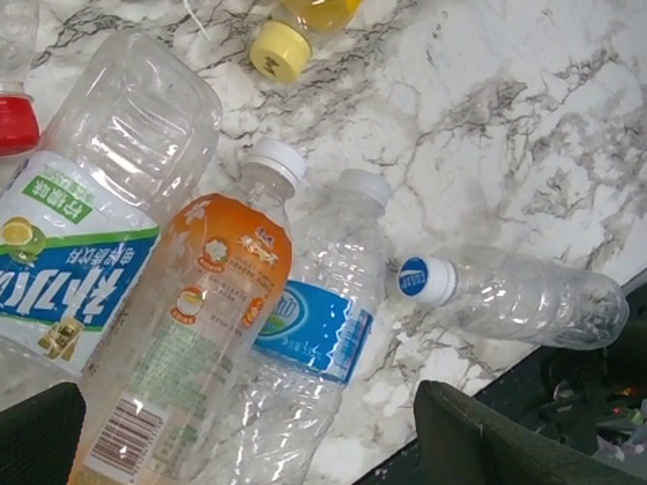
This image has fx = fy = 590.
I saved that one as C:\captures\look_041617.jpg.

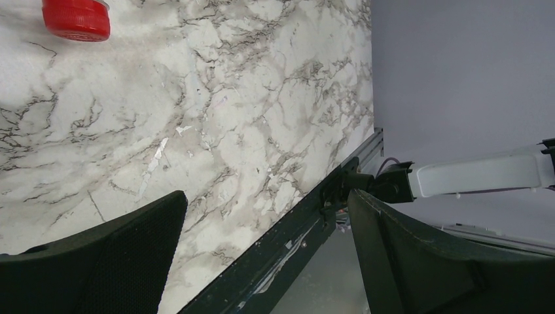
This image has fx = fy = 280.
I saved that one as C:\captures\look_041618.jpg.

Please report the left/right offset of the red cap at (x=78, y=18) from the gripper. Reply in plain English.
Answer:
4.2 inches to the left, roughly.
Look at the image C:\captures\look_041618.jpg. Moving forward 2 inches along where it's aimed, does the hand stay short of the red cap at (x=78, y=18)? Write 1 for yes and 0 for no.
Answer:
1
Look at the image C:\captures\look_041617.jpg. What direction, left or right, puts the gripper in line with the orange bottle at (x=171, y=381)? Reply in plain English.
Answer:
Easy: left.
